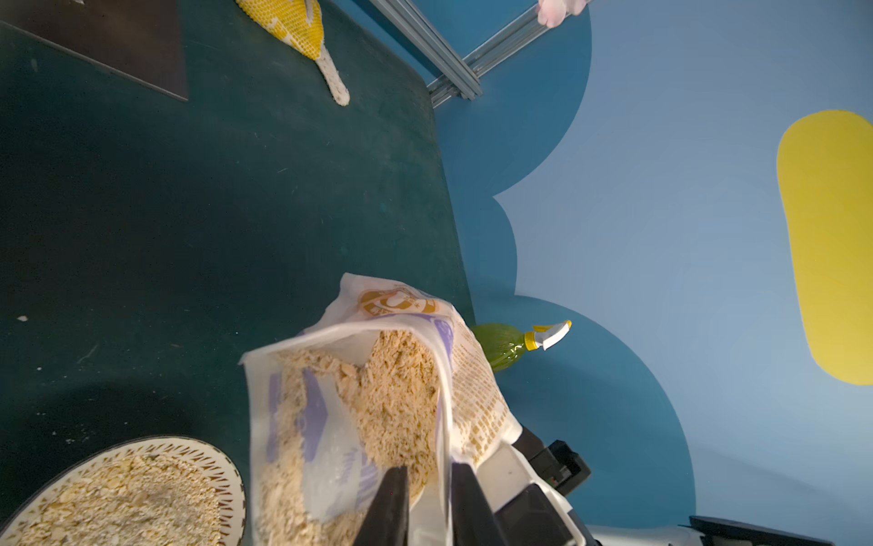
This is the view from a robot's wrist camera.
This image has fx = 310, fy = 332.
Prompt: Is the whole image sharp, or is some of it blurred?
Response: Some of it is blurred

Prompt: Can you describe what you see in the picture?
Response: An open plastic bag of pale flakes sits on a dark green surface beside a patterned bowl of similar flakes, with a green bottle next to the bag and a blue wall with a yellow shape behind.

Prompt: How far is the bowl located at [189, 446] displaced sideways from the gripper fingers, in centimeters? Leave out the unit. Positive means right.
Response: -15.6

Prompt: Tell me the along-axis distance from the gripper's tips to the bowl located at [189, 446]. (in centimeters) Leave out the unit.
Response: 7.3

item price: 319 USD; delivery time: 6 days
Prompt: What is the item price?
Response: 319 USD

